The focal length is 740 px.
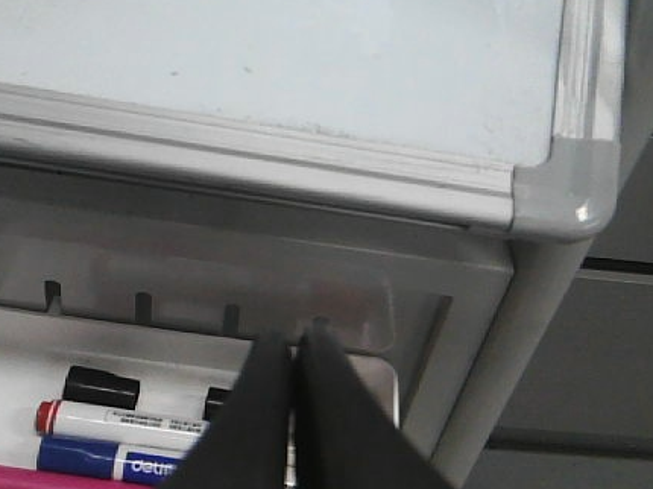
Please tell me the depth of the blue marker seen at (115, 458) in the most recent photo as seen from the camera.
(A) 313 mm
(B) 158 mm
(A) 313 mm
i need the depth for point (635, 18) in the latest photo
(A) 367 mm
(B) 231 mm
(B) 231 mm
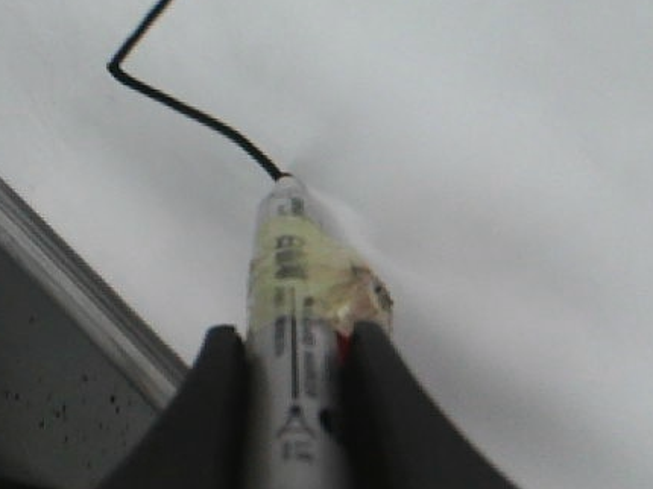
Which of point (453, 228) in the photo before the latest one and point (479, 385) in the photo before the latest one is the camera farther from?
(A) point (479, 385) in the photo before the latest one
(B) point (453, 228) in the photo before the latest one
(A) point (479, 385) in the photo before the latest one
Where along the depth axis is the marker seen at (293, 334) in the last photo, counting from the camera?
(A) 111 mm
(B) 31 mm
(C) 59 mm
(A) 111 mm
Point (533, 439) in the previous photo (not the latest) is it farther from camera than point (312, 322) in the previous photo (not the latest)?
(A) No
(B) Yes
(B) Yes
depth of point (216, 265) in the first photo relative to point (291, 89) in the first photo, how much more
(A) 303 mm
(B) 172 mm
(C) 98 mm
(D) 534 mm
(C) 98 mm
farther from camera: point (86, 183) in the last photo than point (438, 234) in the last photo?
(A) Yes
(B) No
(A) Yes
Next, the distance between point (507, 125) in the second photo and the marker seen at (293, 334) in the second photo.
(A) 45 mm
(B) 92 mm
(B) 92 mm
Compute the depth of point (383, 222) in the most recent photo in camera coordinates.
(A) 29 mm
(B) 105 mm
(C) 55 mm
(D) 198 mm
(D) 198 mm
